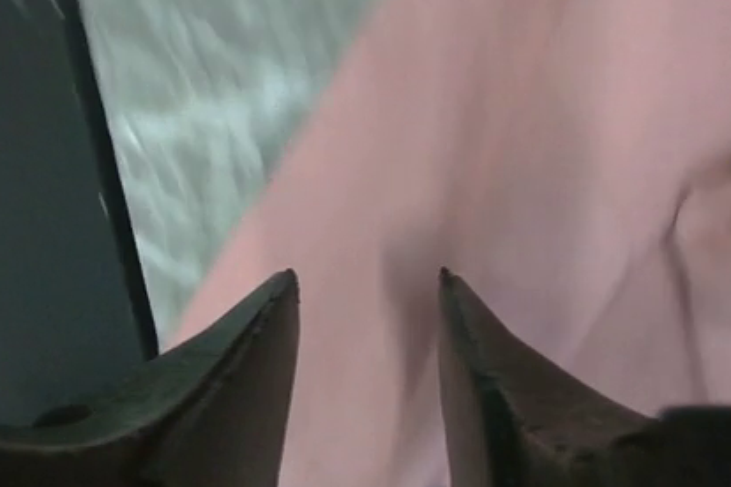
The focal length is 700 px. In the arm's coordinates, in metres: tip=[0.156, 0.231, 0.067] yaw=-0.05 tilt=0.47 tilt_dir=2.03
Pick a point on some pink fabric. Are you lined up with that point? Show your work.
Pink fabric: at (585, 104)
Going straight down, the gripper lands at: (414, 195)
Offset right in the image ≈ 0.042 m
Offset up in the image ≈ 0.034 m
Image right, in the arm's axes = (cos(yaw), sin(yaw)) = (cos(-0.05), sin(-0.05)) = (0.999, -0.050)
Image up, in the arm's axes = (-sin(yaw), cos(yaw)) = (0.050, 0.999)
Move = offset right · image right + offset up · image up = 0.042 · (0.999, -0.050) + 0.034 · (0.050, 0.999) = (0.044, 0.032) m
New position = tip + move = (0.156, 0.231) + (0.044, 0.032) = (0.200, 0.263) m
Distance to move = √(0.044² + 0.032²) = 0.054 m
Lined up (within 0.02 m)? 0.054 ≥ 0.02, so no
